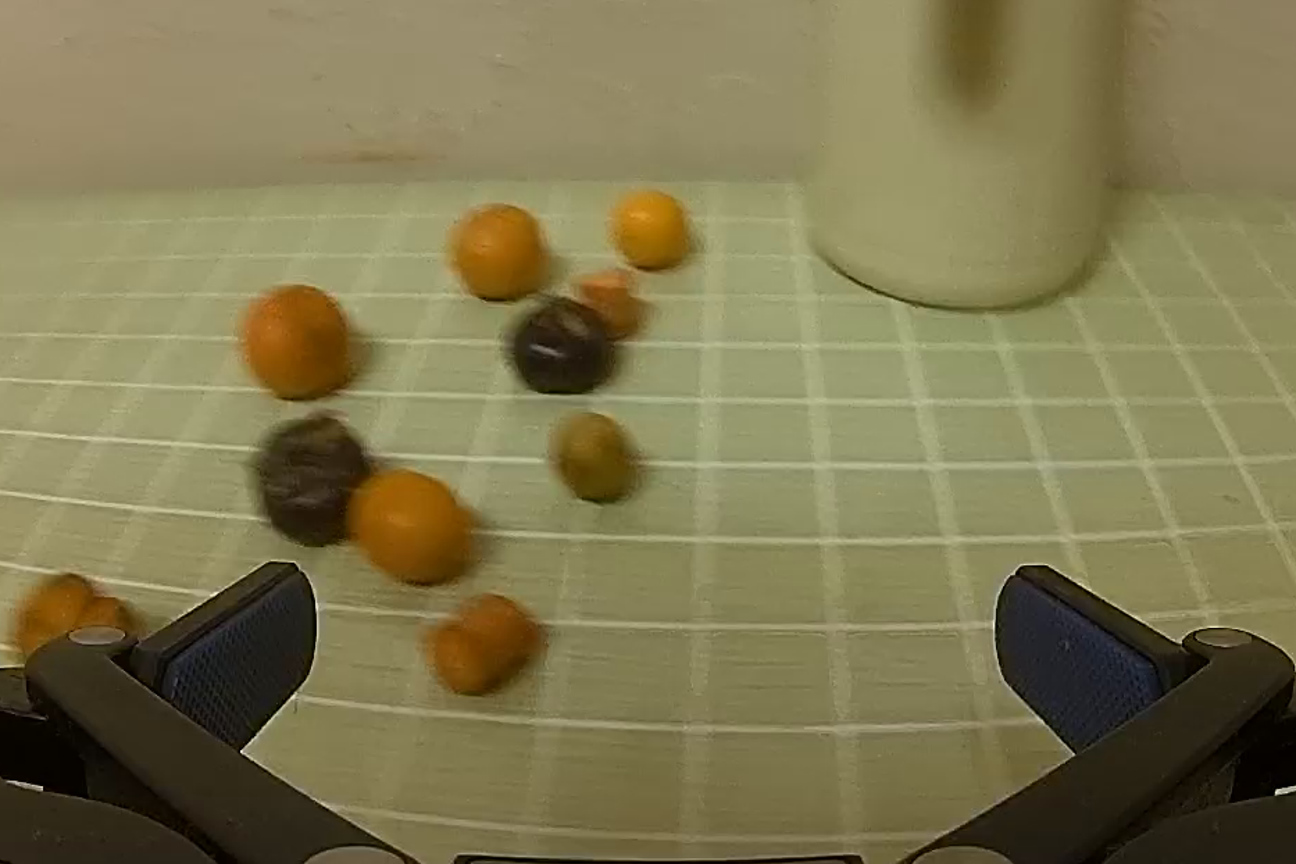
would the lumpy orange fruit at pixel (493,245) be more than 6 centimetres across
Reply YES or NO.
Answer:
NO
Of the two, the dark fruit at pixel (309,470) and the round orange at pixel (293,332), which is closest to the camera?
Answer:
the dark fruit
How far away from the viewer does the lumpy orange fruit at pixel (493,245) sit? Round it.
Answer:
40 centimetres
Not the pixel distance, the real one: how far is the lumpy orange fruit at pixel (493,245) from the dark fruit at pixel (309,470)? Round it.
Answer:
13 centimetres
